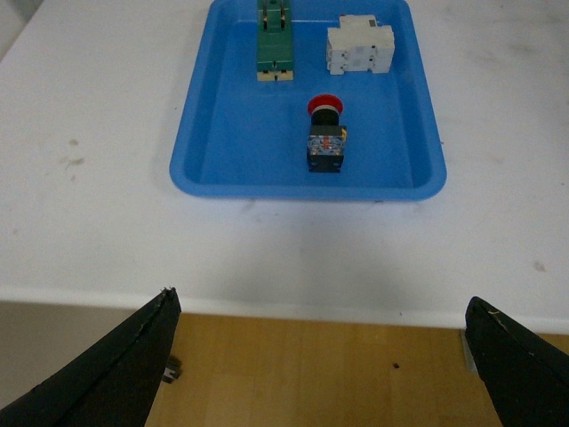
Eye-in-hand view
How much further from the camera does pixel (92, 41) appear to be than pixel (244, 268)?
6.7 in, approximately.
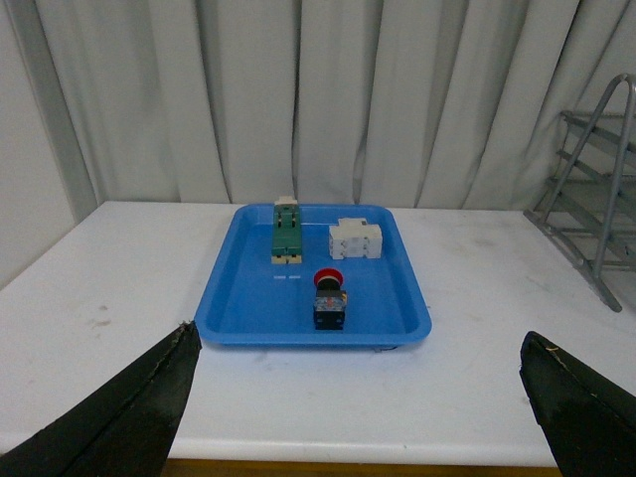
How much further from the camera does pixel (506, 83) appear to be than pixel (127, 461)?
21.6 in, approximately.
